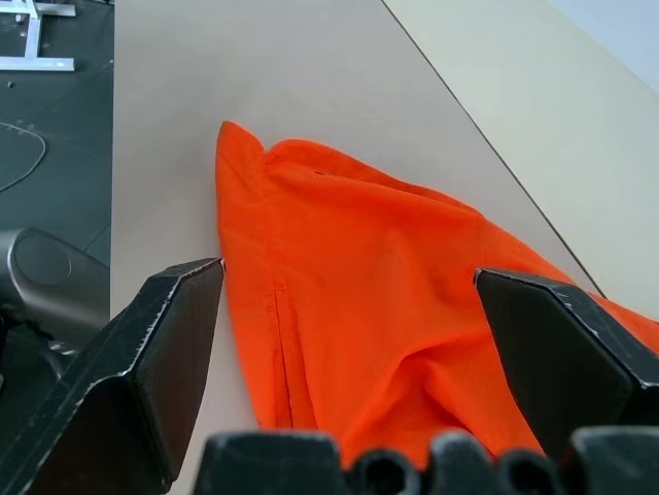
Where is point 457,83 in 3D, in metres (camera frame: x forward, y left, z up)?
(0.460, -0.153, 0.187)

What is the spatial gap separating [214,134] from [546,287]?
330 millimetres

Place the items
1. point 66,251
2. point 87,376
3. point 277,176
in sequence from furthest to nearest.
point 66,251 → point 277,176 → point 87,376

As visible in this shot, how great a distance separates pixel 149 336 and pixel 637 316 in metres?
0.343

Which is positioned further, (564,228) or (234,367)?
(564,228)

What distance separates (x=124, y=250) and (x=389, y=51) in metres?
0.374

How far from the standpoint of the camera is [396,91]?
0.434 metres

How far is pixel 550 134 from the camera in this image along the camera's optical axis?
0.431 m

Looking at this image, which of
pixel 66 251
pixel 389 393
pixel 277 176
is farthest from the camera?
pixel 66 251

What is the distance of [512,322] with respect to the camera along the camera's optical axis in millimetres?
86

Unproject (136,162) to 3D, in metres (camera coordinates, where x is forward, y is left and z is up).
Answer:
(0.330, 0.154, 0.069)

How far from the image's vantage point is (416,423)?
0.734 feet

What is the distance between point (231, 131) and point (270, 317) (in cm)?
16.7

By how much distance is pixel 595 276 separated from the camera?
33.0 centimetres

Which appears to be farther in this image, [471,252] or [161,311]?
[471,252]

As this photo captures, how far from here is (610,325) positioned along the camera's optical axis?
0.218 ft

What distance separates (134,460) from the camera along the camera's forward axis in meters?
0.061

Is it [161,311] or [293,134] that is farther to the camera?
[293,134]

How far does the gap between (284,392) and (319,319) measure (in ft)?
0.164

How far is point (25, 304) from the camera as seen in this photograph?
389 mm

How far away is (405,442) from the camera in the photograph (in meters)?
0.211

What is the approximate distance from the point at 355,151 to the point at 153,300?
322mm

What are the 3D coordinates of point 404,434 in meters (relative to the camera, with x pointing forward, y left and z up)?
(0.217, -0.043, -0.101)
